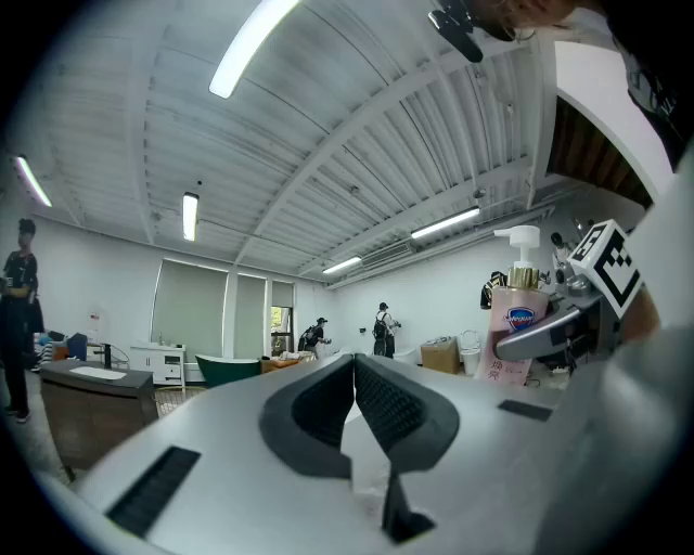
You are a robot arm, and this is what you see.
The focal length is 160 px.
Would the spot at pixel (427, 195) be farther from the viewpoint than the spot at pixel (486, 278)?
no
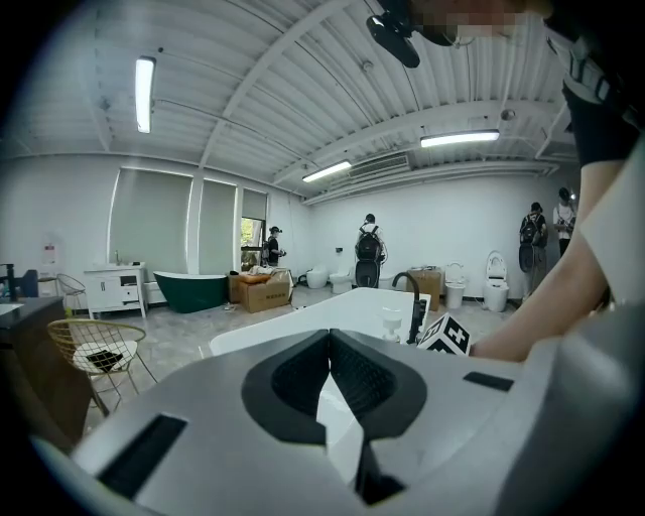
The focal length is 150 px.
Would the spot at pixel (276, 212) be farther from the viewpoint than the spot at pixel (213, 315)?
yes
